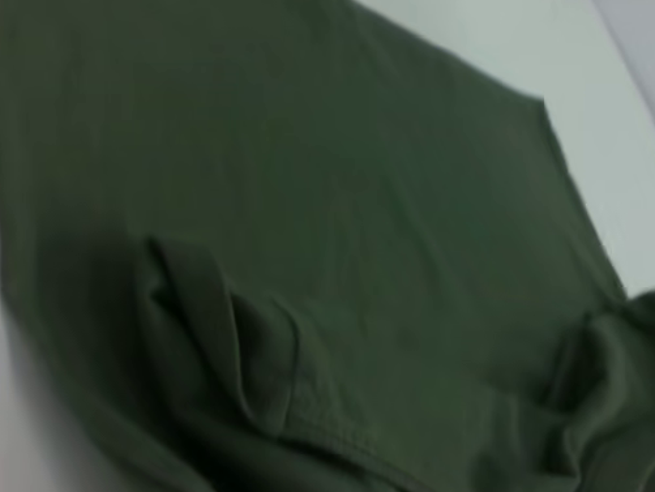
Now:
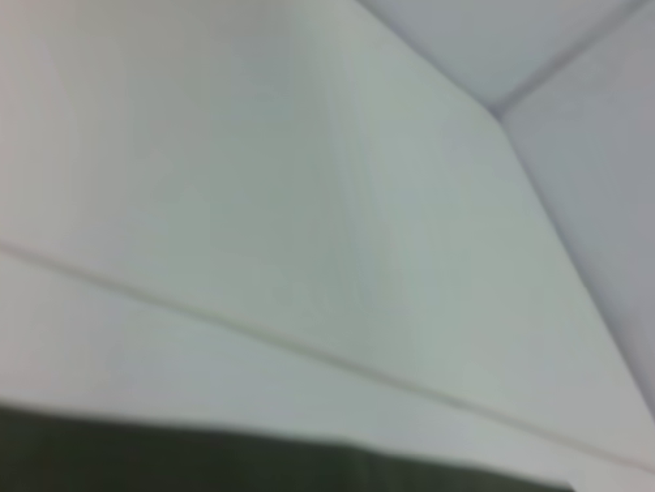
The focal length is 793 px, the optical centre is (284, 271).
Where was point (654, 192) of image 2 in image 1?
out of view
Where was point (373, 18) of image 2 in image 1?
out of view
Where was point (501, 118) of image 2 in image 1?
out of view
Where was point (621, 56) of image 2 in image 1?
out of view
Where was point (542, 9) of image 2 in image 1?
out of view
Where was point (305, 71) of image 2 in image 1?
out of view
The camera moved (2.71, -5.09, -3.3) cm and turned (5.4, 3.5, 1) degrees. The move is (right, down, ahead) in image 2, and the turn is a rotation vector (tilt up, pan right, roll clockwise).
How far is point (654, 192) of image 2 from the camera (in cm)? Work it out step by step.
Match in image 1: out of view, so can't triangulate
Depth by eye ≈ 101.3 cm
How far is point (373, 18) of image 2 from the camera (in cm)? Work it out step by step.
Match in image 1: out of view, so can't triangulate
Depth by eye ≈ 98.9 cm
